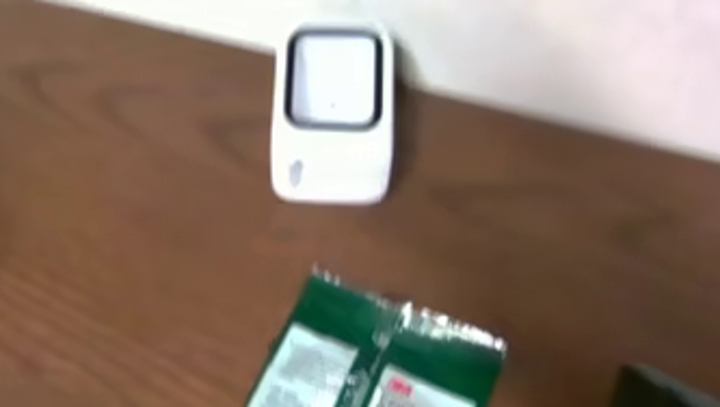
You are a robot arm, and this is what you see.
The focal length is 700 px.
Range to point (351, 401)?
About 0.453 m

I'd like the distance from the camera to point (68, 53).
About 0.628 m

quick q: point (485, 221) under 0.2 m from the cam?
No

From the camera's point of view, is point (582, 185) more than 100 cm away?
No

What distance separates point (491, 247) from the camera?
About 0.543 m

